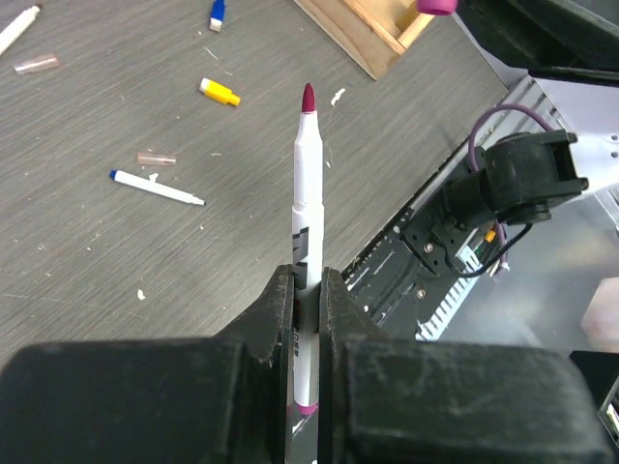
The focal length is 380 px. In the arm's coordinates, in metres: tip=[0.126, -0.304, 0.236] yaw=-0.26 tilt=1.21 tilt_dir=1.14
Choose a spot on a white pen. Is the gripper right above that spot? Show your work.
White pen: pixel (123, 178)
Spot straight below the gripper: (207, 314)
Offset right in the picture ~ -0.084 m
Offset up in the picture ~ 0.113 m
Picture right, in the arm's axes = (cos(yaw), sin(yaw)) = (cos(-0.26), sin(-0.26)) = (0.966, -0.257)
Picture up, in the arm's axes = (-sin(yaw), cos(yaw)) = (0.257, 0.966)
Move = offset right * picture right + offset up * picture up = -0.084 * (0.966, -0.257) + 0.113 * (0.257, 0.966) = (-0.052, 0.131) m
Target = tip + move = (0.126, -0.304) + (-0.052, 0.131) = (0.074, -0.173) m
Length of the move = sqrt((-0.052)**2 + 0.131**2) = 0.141 m
Lined up (within 0.02 m)? 0.141 >= 0.02, so no
